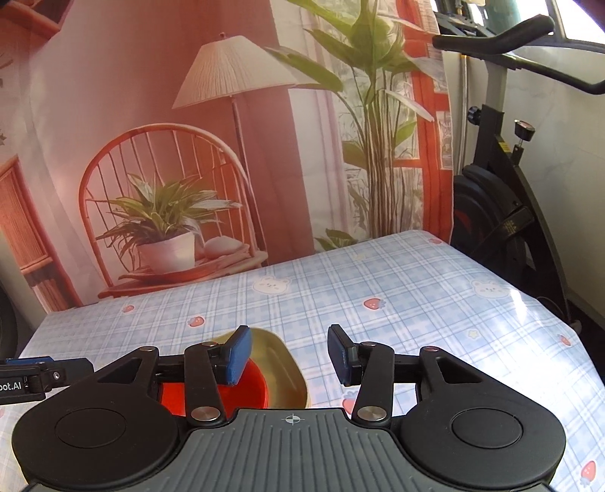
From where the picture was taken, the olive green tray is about 26.9 cm away.
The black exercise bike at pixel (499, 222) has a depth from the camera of 59.3 cm.
